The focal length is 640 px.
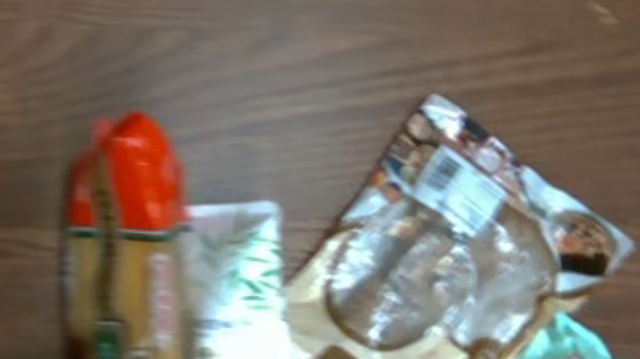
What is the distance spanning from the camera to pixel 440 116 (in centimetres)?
43.4

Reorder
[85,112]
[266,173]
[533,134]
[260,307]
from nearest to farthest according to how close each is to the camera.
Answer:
[260,307] < [85,112] < [266,173] < [533,134]

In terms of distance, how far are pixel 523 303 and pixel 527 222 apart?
0.050m

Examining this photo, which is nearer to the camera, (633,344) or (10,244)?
(10,244)

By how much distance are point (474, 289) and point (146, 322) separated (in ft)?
0.669

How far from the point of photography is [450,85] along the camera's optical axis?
44.6cm

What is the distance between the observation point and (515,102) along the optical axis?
0.460m

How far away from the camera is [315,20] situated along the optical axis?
16.52 inches

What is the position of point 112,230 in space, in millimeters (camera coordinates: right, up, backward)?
(-111, -27, -329)

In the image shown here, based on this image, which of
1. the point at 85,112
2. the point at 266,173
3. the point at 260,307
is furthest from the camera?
the point at 266,173

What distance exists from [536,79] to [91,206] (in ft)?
1.018

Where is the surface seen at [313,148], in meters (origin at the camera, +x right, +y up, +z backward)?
(-0.006, 0.020, -0.414)

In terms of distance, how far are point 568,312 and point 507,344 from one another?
0.073 meters

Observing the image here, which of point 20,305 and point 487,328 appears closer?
point 20,305

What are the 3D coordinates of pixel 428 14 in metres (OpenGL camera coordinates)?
(0.069, 0.108, -0.444)

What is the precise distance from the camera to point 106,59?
14.88 inches

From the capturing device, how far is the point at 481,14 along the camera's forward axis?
456 mm

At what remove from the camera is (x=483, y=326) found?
40.9 centimetres

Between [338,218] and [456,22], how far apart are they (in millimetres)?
154

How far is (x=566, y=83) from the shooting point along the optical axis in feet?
1.551

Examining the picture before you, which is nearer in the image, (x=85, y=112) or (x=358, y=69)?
(x=85, y=112)

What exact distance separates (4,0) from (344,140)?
0.225m

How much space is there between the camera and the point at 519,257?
41.5cm
